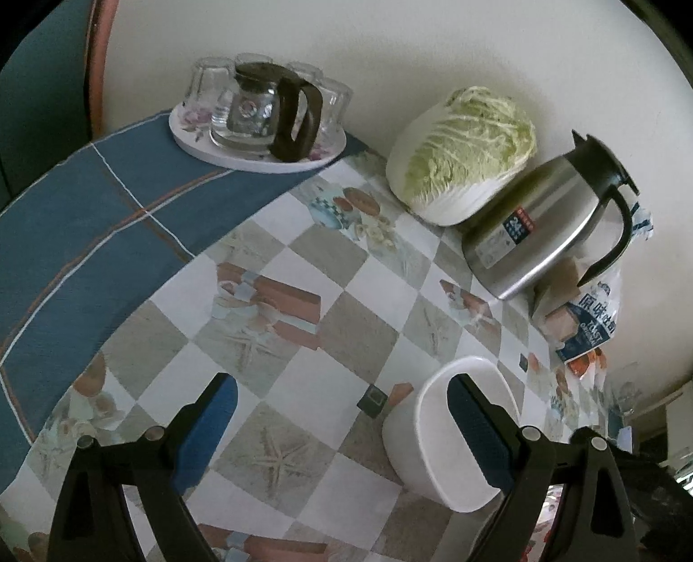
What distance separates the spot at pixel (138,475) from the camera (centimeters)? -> The camera is 4.2 centimeters from the spot at pixel (138,475).
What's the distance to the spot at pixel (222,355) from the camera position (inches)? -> About 6.8 inches from the camera.
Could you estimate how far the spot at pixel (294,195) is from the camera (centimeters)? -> I'd say 29.1 centimeters.
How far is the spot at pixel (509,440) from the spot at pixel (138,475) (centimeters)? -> 10.8 centimeters
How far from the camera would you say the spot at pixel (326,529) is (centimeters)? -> Close to 12.9 centimeters.
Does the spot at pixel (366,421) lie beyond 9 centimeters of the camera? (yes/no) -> yes
